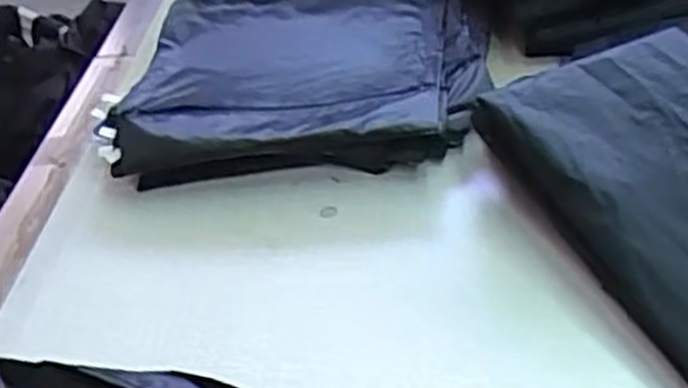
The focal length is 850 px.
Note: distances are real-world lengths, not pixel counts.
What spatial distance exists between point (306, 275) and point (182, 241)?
11.8 cm

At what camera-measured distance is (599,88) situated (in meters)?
0.64

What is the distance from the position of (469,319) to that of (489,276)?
3.9 cm

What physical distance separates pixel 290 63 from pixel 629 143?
0.35m

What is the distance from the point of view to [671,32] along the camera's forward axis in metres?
0.67

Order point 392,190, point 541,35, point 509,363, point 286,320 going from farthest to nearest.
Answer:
point 541,35, point 392,190, point 286,320, point 509,363

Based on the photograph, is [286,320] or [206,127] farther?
[206,127]

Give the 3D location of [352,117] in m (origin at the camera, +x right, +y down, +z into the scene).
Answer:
(0.007, -0.063, 0.693)

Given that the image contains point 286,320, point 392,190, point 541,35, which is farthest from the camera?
point 541,35

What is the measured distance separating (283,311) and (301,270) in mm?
39

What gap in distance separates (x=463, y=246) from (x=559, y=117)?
0.12 m

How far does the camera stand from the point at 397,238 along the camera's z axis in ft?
2.10

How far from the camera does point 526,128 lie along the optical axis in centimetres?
61.0

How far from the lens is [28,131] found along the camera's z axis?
1.43m

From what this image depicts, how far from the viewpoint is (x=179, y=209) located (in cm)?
70.6

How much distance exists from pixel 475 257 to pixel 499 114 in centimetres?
11.1

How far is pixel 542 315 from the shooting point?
555mm

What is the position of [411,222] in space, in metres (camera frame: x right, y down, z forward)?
(0.052, 0.022, 0.652)

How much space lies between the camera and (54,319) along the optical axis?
2.013 feet

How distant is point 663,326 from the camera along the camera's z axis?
517 mm

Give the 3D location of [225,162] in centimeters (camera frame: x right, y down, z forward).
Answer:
(-9.7, -2.6, 69.8)

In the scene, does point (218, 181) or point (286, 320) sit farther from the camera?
point (218, 181)
